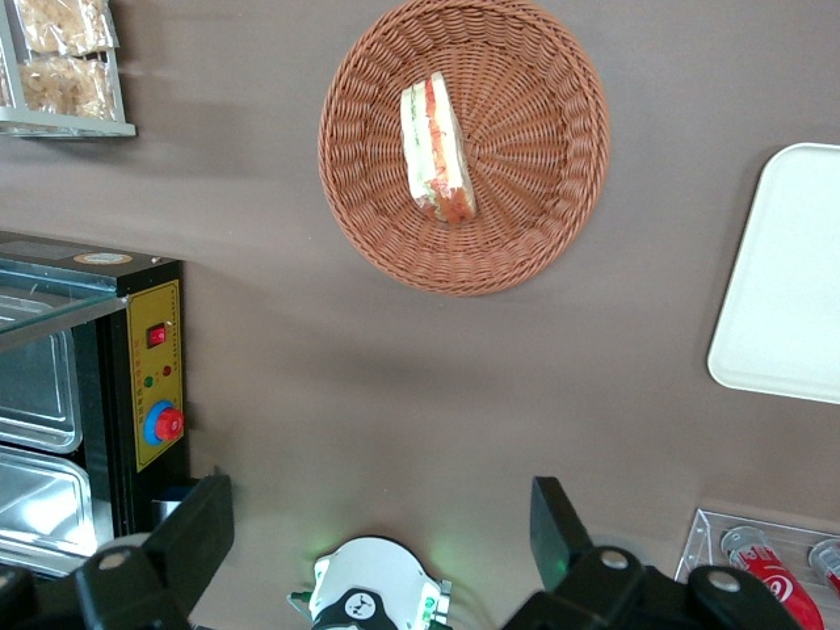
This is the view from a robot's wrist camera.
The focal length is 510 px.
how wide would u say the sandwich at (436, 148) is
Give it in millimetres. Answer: 56mm.
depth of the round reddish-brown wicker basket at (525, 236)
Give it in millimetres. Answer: 555mm.
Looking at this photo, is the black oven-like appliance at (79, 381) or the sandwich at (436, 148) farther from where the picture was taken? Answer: The black oven-like appliance.
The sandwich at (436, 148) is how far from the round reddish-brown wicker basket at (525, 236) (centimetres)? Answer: 14.8cm.
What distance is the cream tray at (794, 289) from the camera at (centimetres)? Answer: 54.1cm.
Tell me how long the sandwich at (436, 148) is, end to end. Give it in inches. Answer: 5.6in.
